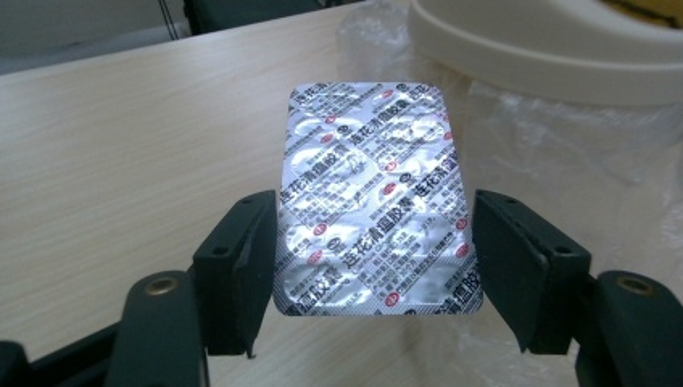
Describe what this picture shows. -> A silver blister pack printed with Chinese text and small red marks sits between two black gripper fingers above a light wood-grain table, with clear plastic and a cream-coloured round object behind it.
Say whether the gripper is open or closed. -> Open, with the pack between its fingers.
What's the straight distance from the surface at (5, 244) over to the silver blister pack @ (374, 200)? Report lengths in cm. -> About 24.7 cm.
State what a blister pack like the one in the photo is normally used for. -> It is normally used to hold and protect individual doses of medicine, such as capsules or tablets.
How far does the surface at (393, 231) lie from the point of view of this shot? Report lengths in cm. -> About 9.7 cm.
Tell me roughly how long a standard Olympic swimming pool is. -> An Olympic swimming pool is 50 metres long.
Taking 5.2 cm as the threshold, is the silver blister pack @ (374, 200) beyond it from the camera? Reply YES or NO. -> YES.
